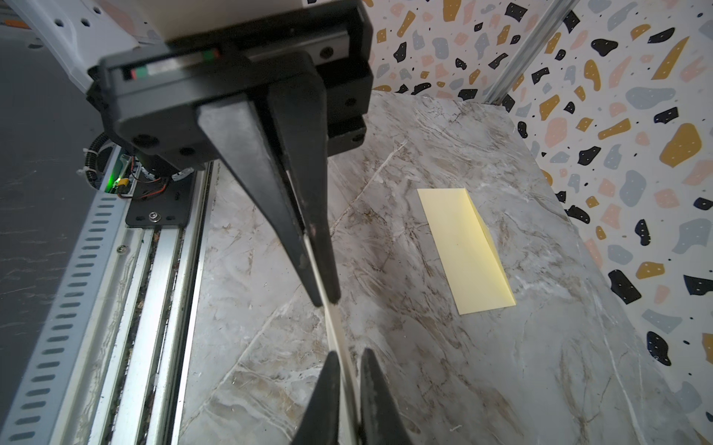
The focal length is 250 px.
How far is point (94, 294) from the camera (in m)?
0.289
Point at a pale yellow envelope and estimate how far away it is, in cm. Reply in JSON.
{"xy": [474, 269], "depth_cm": 42.4}
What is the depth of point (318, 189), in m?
0.093
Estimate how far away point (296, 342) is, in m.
0.313
